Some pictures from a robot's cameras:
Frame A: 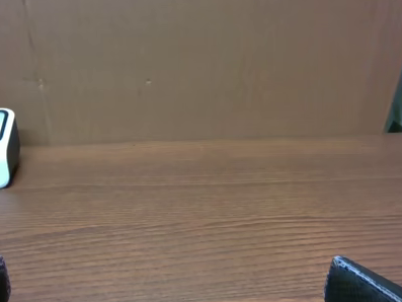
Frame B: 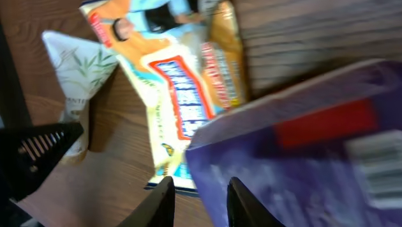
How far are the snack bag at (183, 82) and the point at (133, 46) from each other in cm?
4.9

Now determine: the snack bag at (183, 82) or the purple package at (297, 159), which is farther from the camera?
snack bag

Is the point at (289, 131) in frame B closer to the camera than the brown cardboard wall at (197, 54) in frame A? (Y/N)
Y

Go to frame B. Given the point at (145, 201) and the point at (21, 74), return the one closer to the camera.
point at (145, 201)

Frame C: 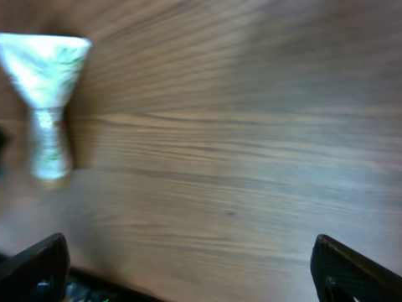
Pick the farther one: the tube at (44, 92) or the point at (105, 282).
point at (105, 282)

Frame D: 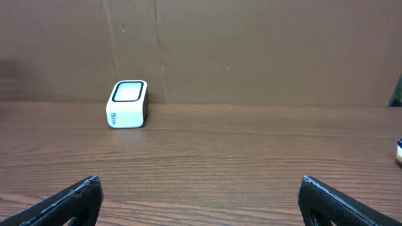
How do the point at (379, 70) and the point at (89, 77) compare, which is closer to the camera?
point at (379, 70)

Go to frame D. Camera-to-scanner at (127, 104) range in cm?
49.5

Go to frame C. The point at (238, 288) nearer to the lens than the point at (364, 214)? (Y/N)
N

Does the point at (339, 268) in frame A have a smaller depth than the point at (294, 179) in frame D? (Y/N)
Y

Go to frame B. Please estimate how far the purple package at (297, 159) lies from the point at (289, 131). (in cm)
1.4

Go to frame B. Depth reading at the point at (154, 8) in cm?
14.3

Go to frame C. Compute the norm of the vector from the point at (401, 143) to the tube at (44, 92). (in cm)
30.2

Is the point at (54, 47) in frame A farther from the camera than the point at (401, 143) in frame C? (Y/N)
Y

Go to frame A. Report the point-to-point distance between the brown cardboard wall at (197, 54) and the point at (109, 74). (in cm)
15.8

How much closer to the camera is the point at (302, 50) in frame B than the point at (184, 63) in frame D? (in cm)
43.7

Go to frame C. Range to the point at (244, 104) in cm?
22.9

